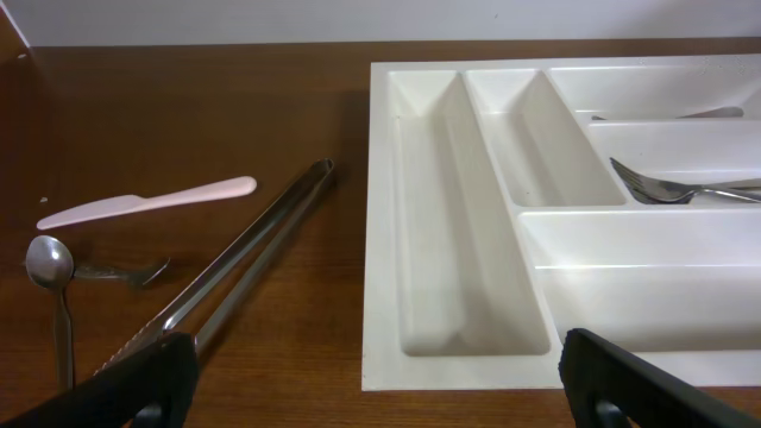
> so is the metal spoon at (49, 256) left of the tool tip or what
Yes.
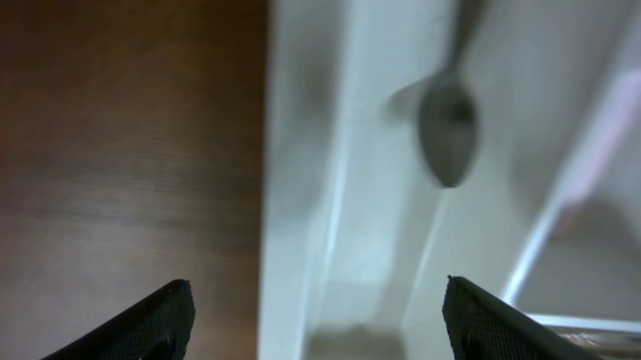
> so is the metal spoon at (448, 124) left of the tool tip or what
No.
